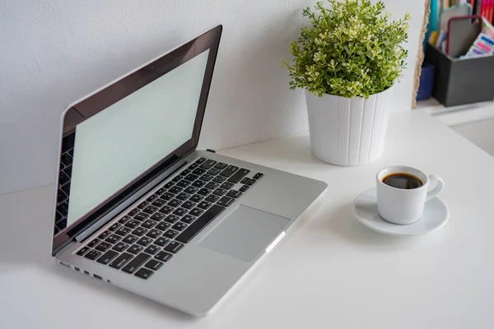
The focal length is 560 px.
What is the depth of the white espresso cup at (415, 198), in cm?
86.6
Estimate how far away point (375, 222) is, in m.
0.88
